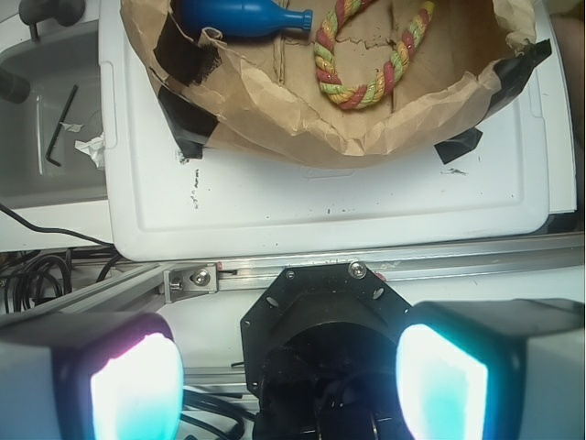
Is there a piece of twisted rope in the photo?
Yes, there is.

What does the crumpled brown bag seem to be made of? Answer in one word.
Paper

Which is further off, pixel [353, 60] or pixel [107, 253]?
Pixel [107, 253].

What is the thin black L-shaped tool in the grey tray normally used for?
It is normally used for turning screws or bolts that have a hexagonal socket.

